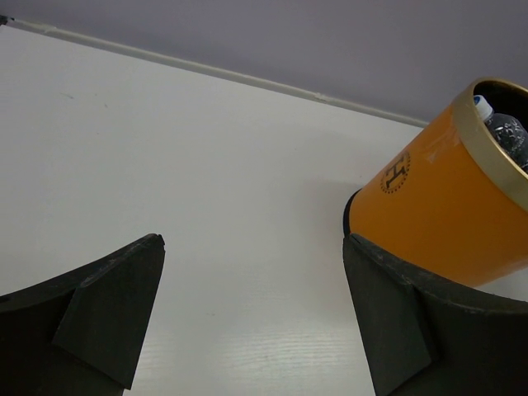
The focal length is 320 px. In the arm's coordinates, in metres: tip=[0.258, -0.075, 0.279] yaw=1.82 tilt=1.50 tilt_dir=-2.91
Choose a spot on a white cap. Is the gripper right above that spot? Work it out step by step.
White cap: at (484, 109)
Going straight down, the gripper lands at: (185, 347)
Error right in the picture ≈ 0.274 m
Error up in the picture ≈ 0.220 m
Picture right, in the arm's axes = (cos(yaw), sin(yaw)) = (cos(1.82), sin(1.82)) = (-0.247, 0.969)
Picture up, in the arm's axes = (-sin(yaw), cos(yaw)) = (-0.969, -0.247)
Move = error right × picture right + error up × picture up = 0.274 × (-0.247, 0.969) + 0.220 × (-0.969, -0.247) = (-0.281, 0.211) m
New position = tip + move = (0.258, -0.075) + (-0.281, 0.211) = (-0.023, 0.136) m
Length of the move = √((-0.281)² + 0.211²) = 0.351 m
Lined up (within 0.02 m)? 0.351 ≥ 0.02, so no
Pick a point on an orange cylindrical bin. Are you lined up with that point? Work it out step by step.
Orange cylindrical bin: at (446, 205)
Going straight down, the gripper lands at: (185, 347)
Error right in the picture ≈ 0.257 m
Error up in the picture ≈ 0.134 m
Picture right, in the arm's axes = (cos(yaw), sin(yaw)) = (cos(1.82), sin(1.82)) = (-0.247, 0.969)
Picture up, in the arm's axes = (-sin(yaw), cos(yaw)) = (-0.969, -0.247)
Move = error right × picture right + error up × picture up = 0.257 × (-0.247, 0.969) + 0.134 × (-0.969, -0.247) = (-0.193, 0.216) m
New position = tip + move = (0.258, -0.075) + (-0.193, 0.216) = (0.065, 0.141) m
Length of the move = √((-0.193)² + 0.216²) = 0.290 m
Lined up (within 0.02 m)? 0.290 ≥ 0.02, so no
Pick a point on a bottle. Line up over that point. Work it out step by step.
Bottle: at (505, 127)
Going straight down, the gripper lands at: (185, 347)
Error right in the picture ≈ 0.302 m
Error up in the picture ≈ 0.205 m
Picture right, in the arm's axes = (cos(yaw), sin(yaw)) = (cos(1.82), sin(1.82)) = (-0.247, 0.969)
Picture up, in the arm's axes = (-sin(yaw), cos(yaw)) = (-0.969, -0.247)
Move = error right × picture right + error up × picture up = 0.302 × (-0.247, 0.969) + 0.205 × (-0.969, -0.247) = (-0.273, 0.242) m
New position = tip + move = (0.258, -0.075) + (-0.273, 0.242) = (-0.015, 0.167) m
Length of the move = √((-0.273)² + 0.242²) = 0.365 m
Already lined up (within 0.02 m)? 0.365 ≥ 0.02, so no
